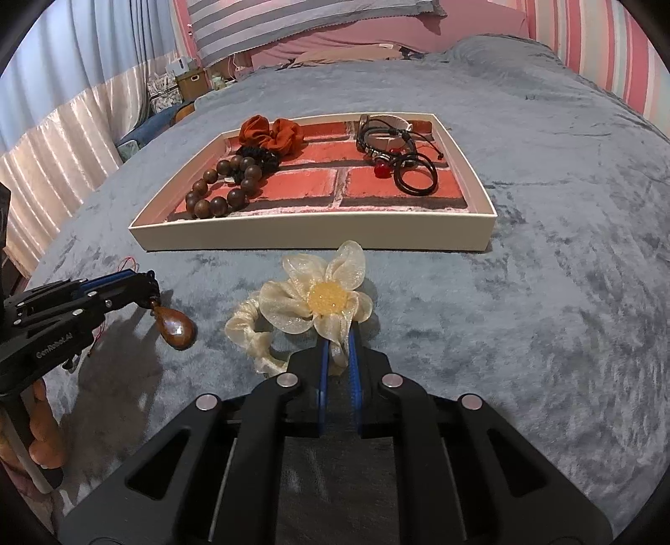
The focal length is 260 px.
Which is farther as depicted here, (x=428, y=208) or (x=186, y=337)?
(x=428, y=208)

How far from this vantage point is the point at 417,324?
14.7cm

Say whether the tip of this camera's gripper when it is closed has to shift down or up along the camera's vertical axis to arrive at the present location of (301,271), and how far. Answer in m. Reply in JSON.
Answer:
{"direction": "up", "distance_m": 0.034}

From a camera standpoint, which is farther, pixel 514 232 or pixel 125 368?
pixel 514 232

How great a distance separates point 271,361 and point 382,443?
0.070 m

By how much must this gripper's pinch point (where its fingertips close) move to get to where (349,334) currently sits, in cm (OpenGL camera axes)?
(0.5, 0.7, 1.9)

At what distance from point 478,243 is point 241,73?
210.3 cm

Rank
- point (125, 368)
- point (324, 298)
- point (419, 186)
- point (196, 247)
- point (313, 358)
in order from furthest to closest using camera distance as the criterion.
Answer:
point (419, 186) > point (196, 247) > point (125, 368) > point (324, 298) > point (313, 358)

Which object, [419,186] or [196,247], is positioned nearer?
[196,247]

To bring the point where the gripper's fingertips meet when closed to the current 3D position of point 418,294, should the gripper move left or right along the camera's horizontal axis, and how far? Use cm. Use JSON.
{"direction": "right", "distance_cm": 5.2}

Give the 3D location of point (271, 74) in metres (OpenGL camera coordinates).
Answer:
(-0.325, 0.995, -1.042)

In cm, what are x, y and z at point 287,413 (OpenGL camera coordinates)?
(-1.4, -4.3, -6.6)

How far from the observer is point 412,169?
256 millimetres

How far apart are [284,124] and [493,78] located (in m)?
0.862

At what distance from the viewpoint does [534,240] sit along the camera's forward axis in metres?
0.172

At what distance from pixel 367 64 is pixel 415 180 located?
1125 mm

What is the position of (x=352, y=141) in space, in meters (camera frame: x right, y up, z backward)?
(0.024, 0.170, -0.324)

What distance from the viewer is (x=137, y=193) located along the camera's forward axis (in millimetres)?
354

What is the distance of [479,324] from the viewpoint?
0.140 m

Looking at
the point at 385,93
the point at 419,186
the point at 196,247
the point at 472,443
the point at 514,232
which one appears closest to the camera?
the point at 472,443

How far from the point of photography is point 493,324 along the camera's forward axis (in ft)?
0.450

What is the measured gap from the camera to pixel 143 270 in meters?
0.211

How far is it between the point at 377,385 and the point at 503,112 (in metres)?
0.595

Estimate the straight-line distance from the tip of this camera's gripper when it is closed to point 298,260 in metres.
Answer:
0.045

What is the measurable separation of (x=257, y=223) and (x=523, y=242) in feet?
0.699

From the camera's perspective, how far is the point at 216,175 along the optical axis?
0.914 ft

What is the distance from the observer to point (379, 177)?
25.0 cm
